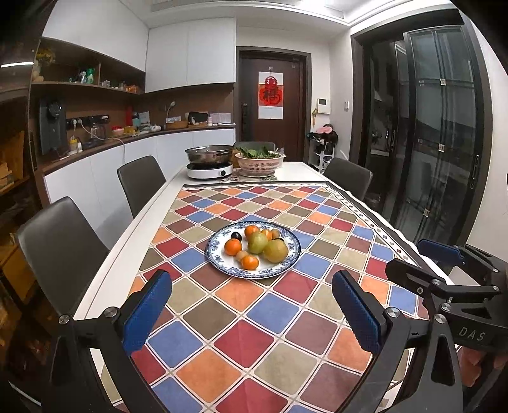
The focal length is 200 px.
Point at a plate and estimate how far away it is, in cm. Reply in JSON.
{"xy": [224, 263], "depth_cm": 40.4}
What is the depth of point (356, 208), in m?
0.680
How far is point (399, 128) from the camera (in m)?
1.216
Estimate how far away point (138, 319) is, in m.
0.069
